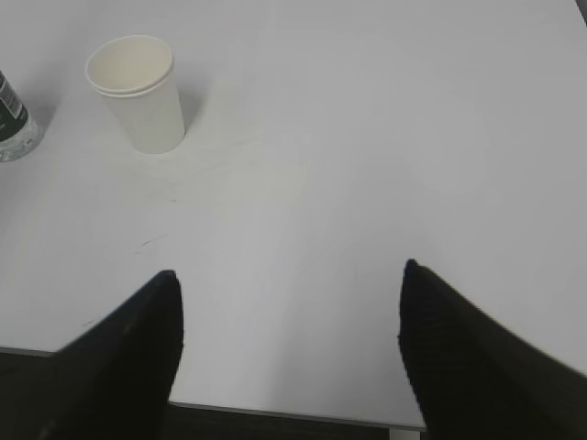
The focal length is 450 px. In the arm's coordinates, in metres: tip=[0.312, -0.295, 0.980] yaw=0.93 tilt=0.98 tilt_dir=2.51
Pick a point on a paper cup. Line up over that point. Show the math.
Paper cup: at (129, 69)
Going straight down, the gripper lands at: (291, 411)
Offset right in the image: about -0.142 m
Offset up in the image: about 0.277 m
Image right, in the arm's axes = (cos(yaw), sin(yaw)) = (cos(0.93), sin(0.93)) = (0.598, 0.802)
Image up, in the arm's axes = (-sin(yaw), cos(yaw)) = (-0.802, 0.598)
Move = offset right * image right + offset up * image up = -0.142 * (0.598, 0.802) + 0.277 * (-0.802, 0.598) = (-0.307, 0.052) m
Goal = tip + move = (0.312, -0.295) + (-0.307, 0.052) = (0.005, -0.243) m
Distance to move = sqrt((-0.307)^2 + 0.052^2) = 0.311 m
Lined up already (within 0.02 m)? 0.311 >= 0.02, so no
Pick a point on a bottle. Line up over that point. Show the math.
Bottle: at (21, 135)
Going straight down, the gripper lands at: (291, 411)
Offset right in the image: about -0.252 m
Offset up in the image: about 0.245 m
Image right, in the arm's axes = (cos(yaw), sin(yaw)) = (cos(0.93), sin(0.93)) = (0.598, 0.802)
Image up, in the arm's axes = (-sin(yaw), cos(yaw)) = (-0.802, 0.598)
Move = offset right * image right + offset up * image up = -0.252 * (0.598, 0.802) + 0.245 * (-0.802, 0.598) = (-0.347, -0.056) m
Goal = tip + move = (0.312, -0.295) + (-0.347, -0.056) = (-0.035, -0.351) m
Distance to move = sqrt((-0.347)^2 + (-0.056)^2) = 0.351 m
Lined up already (within 0.02 m)? 0.351 >= 0.02, so no
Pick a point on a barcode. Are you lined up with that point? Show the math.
Barcode: at (9, 98)
Going straight down, the gripper lands at: (291, 411)
Offset right in the image: about -0.249 m
Offset up in the image: about 0.256 m
Image right, in the arm's axes = (cos(yaw), sin(yaw)) = (cos(0.93), sin(0.93)) = (0.598, 0.802)
Image up, in the arm's axes = (-sin(yaw), cos(yaw)) = (-0.802, 0.598)
Move = offset right * image right + offset up * image up = -0.249 * (0.598, 0.802) + 0.256 * (-0.802, 0.598) = (-0.354, -0.047) m
Goal = tip + move = (0.312, -0.295) + (-0.354, -0.047) = (-0.042, -0.342) m
Distance to move = sqrt((-0.354)^2 + (-0.047)^2) = 0.357 m
Lined up (within 0.02 m)? 0.357 >= 0.02, so no
